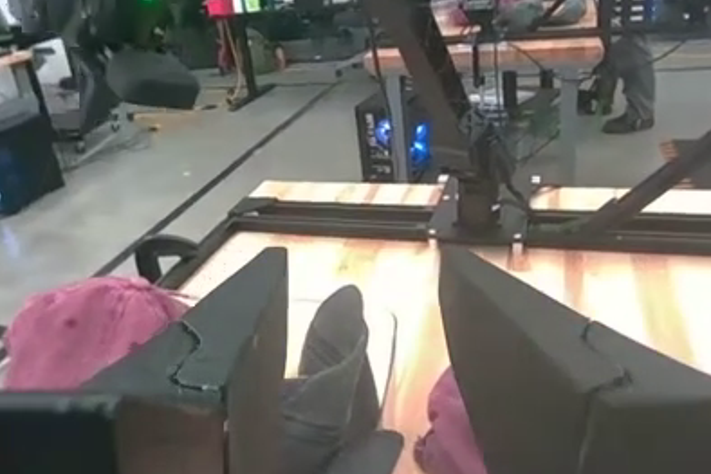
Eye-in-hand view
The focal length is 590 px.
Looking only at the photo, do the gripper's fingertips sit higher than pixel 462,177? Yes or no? no
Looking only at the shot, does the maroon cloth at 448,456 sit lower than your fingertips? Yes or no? yes
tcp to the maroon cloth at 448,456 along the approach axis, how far 24.0 cm
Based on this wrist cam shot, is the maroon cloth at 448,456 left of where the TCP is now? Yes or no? no
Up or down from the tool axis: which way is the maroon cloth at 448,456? down
